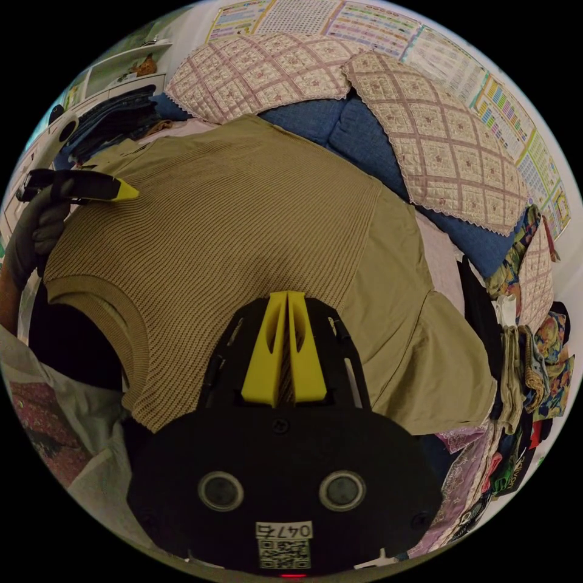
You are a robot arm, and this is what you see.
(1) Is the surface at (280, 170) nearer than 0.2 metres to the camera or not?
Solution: No
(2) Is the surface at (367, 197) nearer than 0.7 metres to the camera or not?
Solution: Yes
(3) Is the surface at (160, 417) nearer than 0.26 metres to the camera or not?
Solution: Yes
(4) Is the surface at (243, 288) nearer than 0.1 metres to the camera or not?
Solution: No
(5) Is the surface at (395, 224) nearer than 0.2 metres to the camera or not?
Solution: No
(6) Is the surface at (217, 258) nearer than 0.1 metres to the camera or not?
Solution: No
